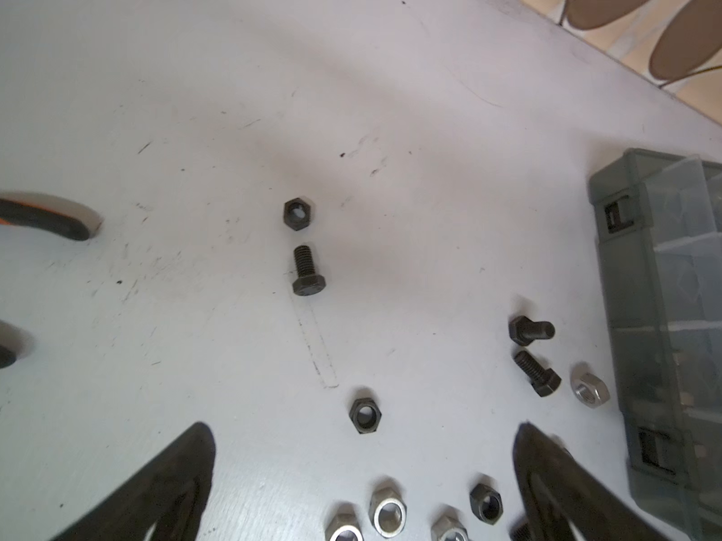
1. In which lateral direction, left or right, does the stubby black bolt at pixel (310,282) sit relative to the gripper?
left
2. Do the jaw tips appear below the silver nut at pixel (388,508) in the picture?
no
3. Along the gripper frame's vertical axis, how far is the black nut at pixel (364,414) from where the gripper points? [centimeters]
10.3 cm down
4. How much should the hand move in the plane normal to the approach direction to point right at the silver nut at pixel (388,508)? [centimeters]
1.7 cm to the right, 14.8 cm down
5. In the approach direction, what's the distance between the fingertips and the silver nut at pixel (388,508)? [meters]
0.058 m
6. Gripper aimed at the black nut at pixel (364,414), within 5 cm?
no
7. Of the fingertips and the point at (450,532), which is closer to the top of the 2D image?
the fingertips
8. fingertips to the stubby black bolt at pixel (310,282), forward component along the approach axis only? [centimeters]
13.0 cm
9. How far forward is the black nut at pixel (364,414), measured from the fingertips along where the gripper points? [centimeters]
9.5 cm
